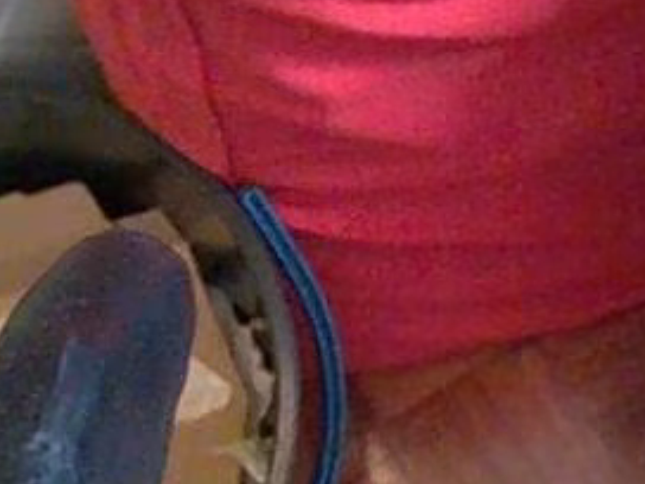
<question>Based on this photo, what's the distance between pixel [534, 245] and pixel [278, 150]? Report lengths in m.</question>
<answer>Around 0.206 metres.</answer>
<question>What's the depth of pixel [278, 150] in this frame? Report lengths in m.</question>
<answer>Around 0.395 metres.</answer>
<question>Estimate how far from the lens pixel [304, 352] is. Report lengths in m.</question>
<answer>Around 0.455 metres.</answer>
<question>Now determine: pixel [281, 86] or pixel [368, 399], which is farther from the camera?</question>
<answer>Pixel [368, 399].</answer>
